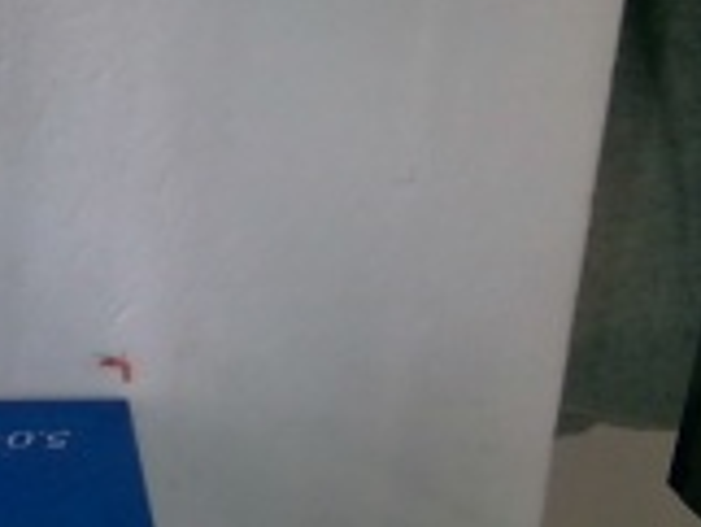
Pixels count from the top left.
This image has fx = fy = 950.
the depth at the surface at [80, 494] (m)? 0.223m
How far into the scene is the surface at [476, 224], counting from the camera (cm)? 29.9cm
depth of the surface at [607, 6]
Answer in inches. 11.6in
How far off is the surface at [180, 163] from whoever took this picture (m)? 0.266m
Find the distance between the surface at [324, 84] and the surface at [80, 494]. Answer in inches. 5.2in
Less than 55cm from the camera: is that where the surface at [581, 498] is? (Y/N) N
